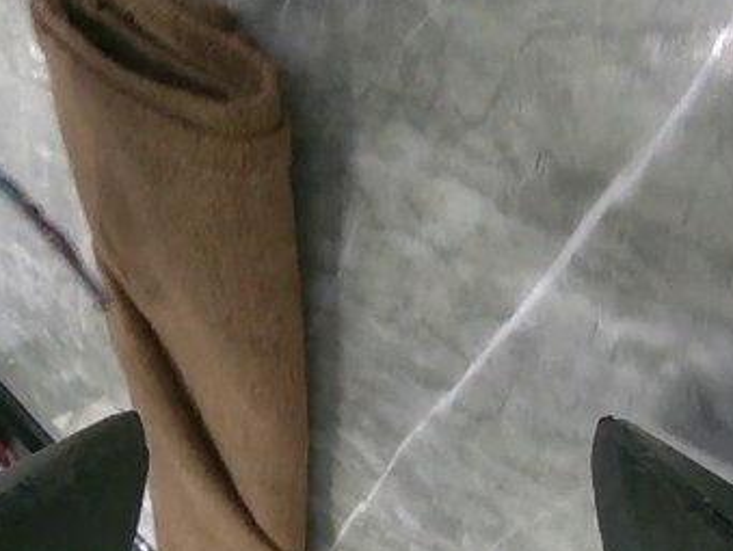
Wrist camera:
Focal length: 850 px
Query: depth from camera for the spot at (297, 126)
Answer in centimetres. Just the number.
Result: 19.7
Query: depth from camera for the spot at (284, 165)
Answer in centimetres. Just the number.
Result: 19.0
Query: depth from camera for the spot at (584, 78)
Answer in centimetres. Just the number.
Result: 13.5
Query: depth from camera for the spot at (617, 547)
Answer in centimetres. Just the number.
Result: 13.3
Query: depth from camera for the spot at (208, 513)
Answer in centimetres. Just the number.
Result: 26.4
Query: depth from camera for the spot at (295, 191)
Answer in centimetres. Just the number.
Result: 20.9
